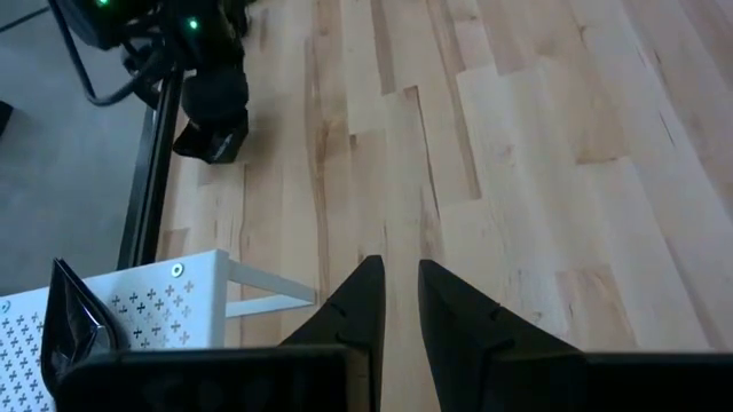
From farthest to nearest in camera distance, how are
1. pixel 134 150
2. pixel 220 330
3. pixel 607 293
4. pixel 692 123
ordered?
pixel 134 150 → pixel 692 123 → pixel 607 293 → pixel 220 330

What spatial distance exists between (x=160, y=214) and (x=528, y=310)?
456 millimetres

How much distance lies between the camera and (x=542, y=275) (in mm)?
316

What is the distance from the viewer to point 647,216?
1.001ft

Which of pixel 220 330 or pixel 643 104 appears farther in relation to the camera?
pixel 643 104

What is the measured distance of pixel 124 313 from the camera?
25.1cm

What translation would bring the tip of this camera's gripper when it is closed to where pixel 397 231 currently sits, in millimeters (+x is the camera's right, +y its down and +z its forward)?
(18, 3, 263)

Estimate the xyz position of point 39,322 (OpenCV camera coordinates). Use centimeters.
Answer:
(-24.7, 8.4, 27.4)

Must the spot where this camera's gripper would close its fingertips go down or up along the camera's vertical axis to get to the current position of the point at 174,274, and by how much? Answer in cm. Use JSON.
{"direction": "down", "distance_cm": 2.4}

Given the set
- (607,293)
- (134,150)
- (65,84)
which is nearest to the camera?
(607,293)

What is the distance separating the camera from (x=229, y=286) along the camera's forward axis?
0.415m

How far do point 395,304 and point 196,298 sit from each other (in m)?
0.179

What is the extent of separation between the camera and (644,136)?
1.076 ft

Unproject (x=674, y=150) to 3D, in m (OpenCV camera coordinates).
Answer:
(0.262, -0.051, 0.316)

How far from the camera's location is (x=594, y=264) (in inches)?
12.02

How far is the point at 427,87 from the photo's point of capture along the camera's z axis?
1.386ft

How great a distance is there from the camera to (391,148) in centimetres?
41.0

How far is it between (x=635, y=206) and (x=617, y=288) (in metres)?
0.073

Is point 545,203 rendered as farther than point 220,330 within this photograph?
Yes

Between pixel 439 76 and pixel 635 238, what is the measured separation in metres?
0.255

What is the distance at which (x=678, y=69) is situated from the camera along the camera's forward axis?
33.9 centimetres

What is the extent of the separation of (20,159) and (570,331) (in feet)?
10.124

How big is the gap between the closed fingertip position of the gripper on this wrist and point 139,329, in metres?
0.217

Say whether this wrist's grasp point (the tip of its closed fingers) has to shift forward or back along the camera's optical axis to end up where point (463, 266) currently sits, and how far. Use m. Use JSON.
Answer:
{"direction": "forward", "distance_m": 0.231}

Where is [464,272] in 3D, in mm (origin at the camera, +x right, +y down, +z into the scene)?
(86, 58, 338)

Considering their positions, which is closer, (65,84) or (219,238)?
(219,238)

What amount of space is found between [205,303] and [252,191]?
9.43 inches
